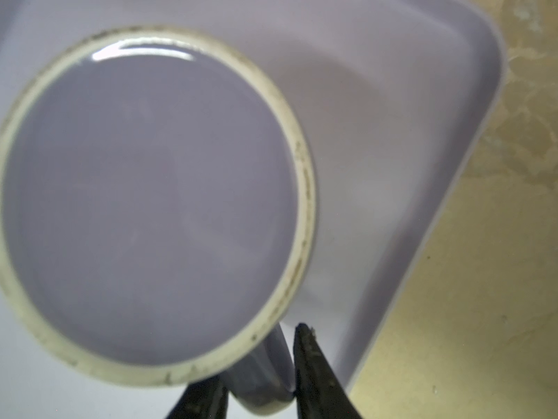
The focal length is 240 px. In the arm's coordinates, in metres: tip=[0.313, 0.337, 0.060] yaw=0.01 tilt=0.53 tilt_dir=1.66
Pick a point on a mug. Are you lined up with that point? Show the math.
Mug: at (150, 199)
Going straight down, the gripper lands at: (264, 304)
Gap right in the picture ~ -0.023 m
Gap up in the picture ~ 0.049 m
Picture right, in the arm's axes = (cos(yaw), sin(yaw)) = (cos(0.01), sin(0.01)) = (1.000, 0.010)
Picture up, in the arm's axes = (-sin(yaw), cos(yaw)) = (-0.010, 1.000)
Move = gap right * picture right + gap up * picture up = -0.023 * (1.000, 0.010) + 0.049 * (-0.010, 1.000) = (-0.023, 0.049) m
New position = tip + move = (0.313, 0.337) + (-0.023, 0.049) = (0.290, 0.386) m
Length of the move = sqrt((-0.023)**2 + 0.049**2) = 0.054 m
Lined up (within 0.02 m)? 0.054 >= 0.02, so no
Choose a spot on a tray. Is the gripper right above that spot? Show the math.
Tray: at (404, 72)
Going straight down, the gripper lands at: (264, 304)
Gap right in the picture ~ 0.080 m
Gap up in the picture ~ 0.122 m
Picture right, in the arm's axes = (cos(yaw), sin(yaw)) = (cos(0.01), sin(0.01)) = (1.000, 0.010)
Picture up, in the arm's axes = (-sin(yaw), cos(yaw)) = (-0.010, 1.000)
Move = gap right * picture right + gap up * picture up = 0.080 * (1.000, 0.010) + 0.122 * (-0.010, 1.000) = (0.079, 0.123) m
New position = tip + move = (0.313, 0.337) + (0.079, 0.123) = (0.392, 0.460) m
Length of the move = sqrt(0.079**2 + 0.123**2) = 0.146 m
Lined up (within 0.02 m)? 0.146 >= 0.02, so no
